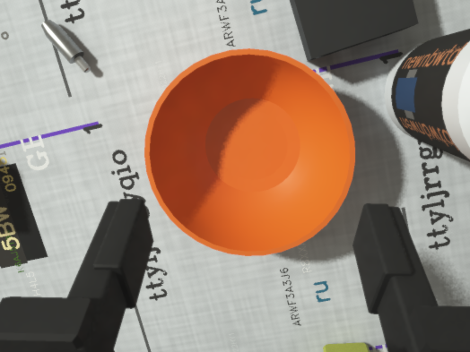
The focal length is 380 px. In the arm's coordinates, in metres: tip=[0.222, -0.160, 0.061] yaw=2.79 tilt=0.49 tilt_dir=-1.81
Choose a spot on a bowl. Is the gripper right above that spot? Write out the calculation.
Bowl: at (249, 152)
Where the gripper would land: (266, 148)
Gap right in the picture: about -0.011 m
Gap up in the picture: about -0.003 m
Picture right, in the arm's axes = (cos(yaw), sin(yaw)) = (cos(2.79), sin(2.79)) = (-0.939, 0.344)
Picture up, in the arm's axes = (-sin(yaw), cos(yaw)) = (-0.344, -0.939)
Move = gap right * picture right + gap up * picture up = -0.011 * (-0.939, 0.344) + (-0.003) * (-0.344, -0.939) = (0.011, -0.001) m
New position = tip + move = (0.222, -0.160) + (0.011, -0.001) = (0.233, -0.161) m
Length of the move = sqrt(0.011^2 + (-0.001)^2) = 0.011 m
Lined up (within 0.02 m)? 0.011 < 0.02, so yes
